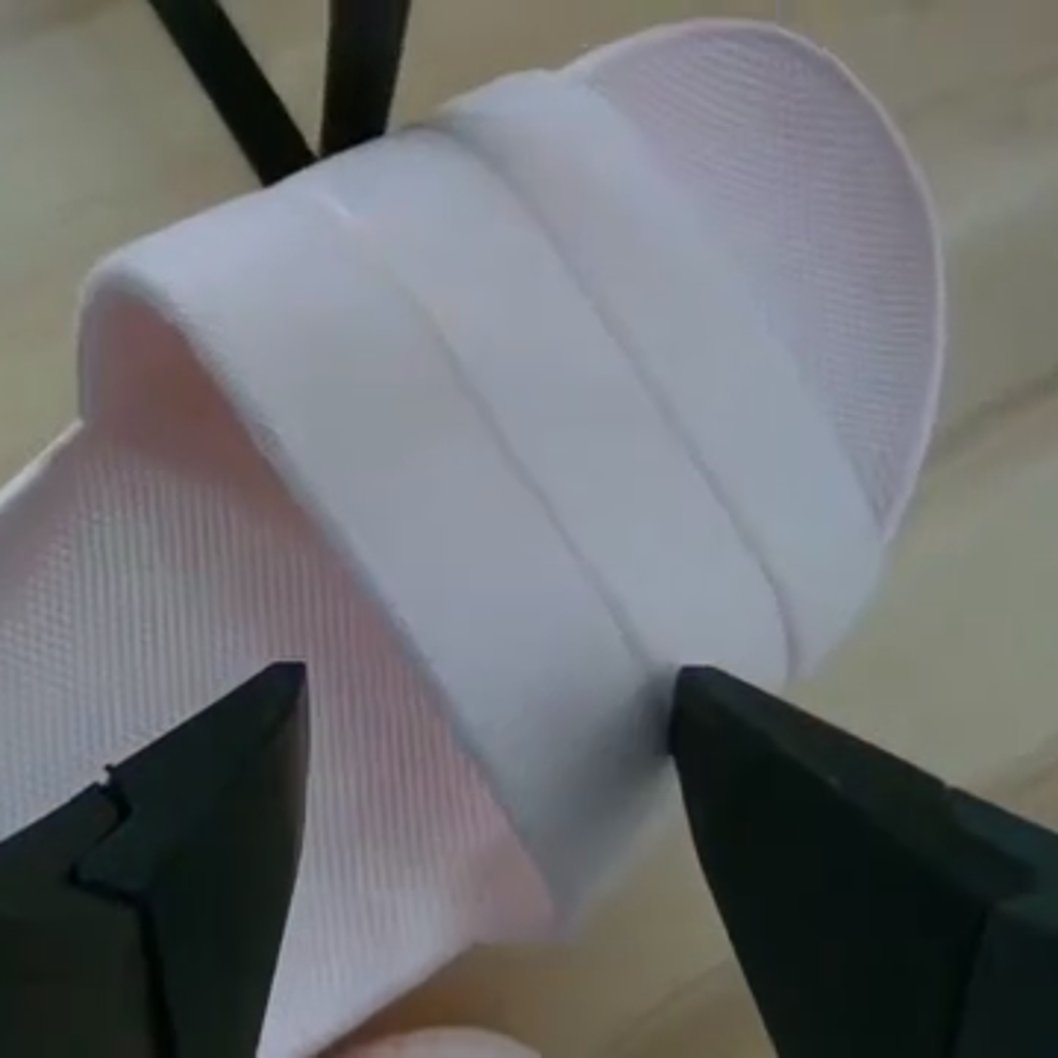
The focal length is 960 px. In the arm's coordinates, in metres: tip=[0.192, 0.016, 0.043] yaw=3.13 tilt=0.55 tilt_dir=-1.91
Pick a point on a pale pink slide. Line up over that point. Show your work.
Pale pink slide: at (489, 456)
Spot straight below the gripper: (496, 703)
Gap right in the image ≈ -0.002 m
Gap up in the image ≈ 0.027 m
Image right, in the arm's axes = (cos(yaw), sin(yaw)) = (cos(3.13), sin(3.13)) = (-1.000, 0.012)
Image up, in the arm's axes = (-sin(yaw), cos(yaw)) = (-0.012, -1.000)
Move = gap right × image right + gap up × image up = -0.002 × (-1.000, 0.012) + 0.027 × (-0.012, -1.000) = (0.002, -0.027) m
New position = tip + move = (0.192, 0.016) + (0.002, -0.027) = (0.194, -0.011) m
Length of the move = √(0.002² + (-0.027)²) = 0.027 m
Lined up to begin with (within 0.02 m)? 0.027 ≥ 0.02, so no
